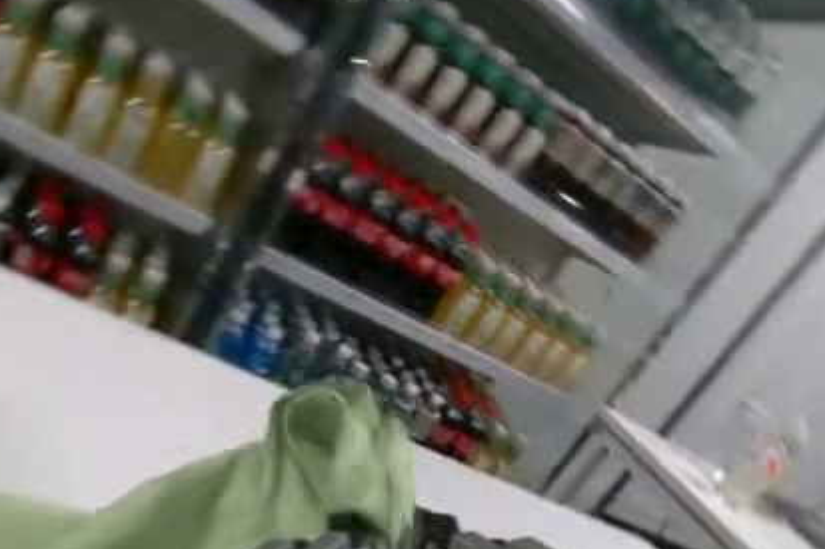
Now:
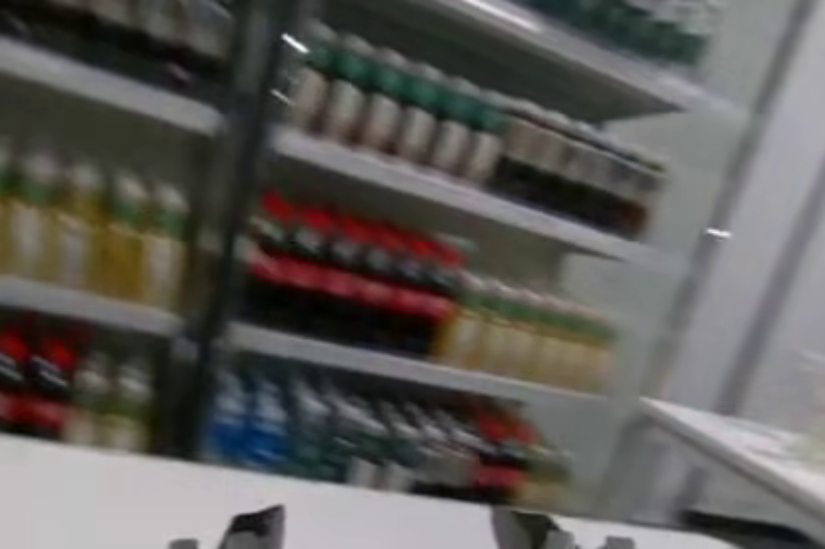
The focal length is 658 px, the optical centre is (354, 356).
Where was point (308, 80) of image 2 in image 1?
[391, 33]
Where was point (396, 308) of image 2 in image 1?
[411, 267]
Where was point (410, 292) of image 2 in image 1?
[428, 256]
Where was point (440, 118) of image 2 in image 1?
[500, 104]
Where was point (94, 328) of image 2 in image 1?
[129, 211]
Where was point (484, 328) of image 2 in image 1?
[484, 307]
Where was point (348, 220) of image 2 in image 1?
[388, 173]
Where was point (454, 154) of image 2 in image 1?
[502, 140]
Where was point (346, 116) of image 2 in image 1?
[416, 77]
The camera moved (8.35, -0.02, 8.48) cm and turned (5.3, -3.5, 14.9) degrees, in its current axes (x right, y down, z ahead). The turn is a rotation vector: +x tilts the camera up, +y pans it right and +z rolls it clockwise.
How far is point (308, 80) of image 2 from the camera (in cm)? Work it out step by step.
Same point in image 1: (391, 33)
Lens distortion: small
Without the rotation = (391, 33) rotated by (-5.3, 3.5, -14.9) degrees = (355, 101)
Shift in x = 355 - 308 = 47 px
Pixels from centre = 355 - 354 = 1 px
Depth = (focal length · move right - pixels from centre · move ahead) / shift = (658 · 8.35 - 1 · 8.48) / 47 = (5494.3 - 8.48) / 47 = 5485.82 / 47 = 116.7 cm
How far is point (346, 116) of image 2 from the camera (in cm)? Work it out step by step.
Same point in image 1: (416, 77)
Lens distortion: small
Without the rotation = (416, 77) rotated by (-5.3, 3.5, -14.9) degrees = (389, 133)
Shift in x = 389 - 346 = 43 px
Pixels from centre = 389 - 354 = 35 px
Depth = (focal length · move right - pixels from centre · move ahead) / shift = (658 · 8.35 - 35 · 8.48) / 43 = (5494.3 - 296.8) / 43 = 5197.5 / 43 = 120.9 cm
